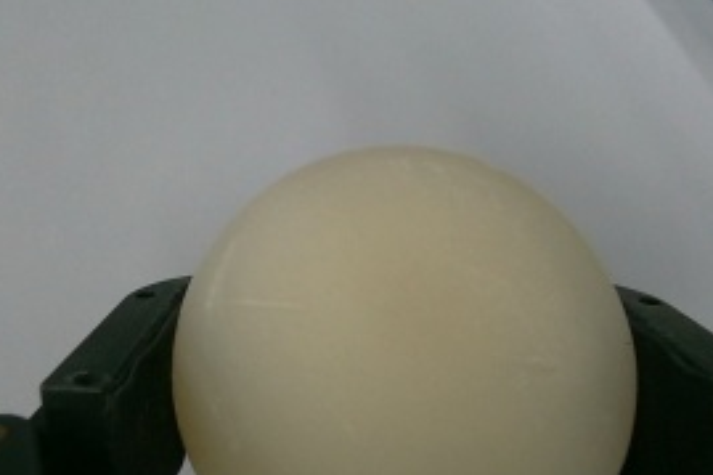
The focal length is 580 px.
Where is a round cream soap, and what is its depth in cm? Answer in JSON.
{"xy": [406, 359], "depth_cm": 6.8}
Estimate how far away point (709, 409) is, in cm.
6.8
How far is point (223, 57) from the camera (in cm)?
15.6
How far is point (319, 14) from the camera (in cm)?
15.9
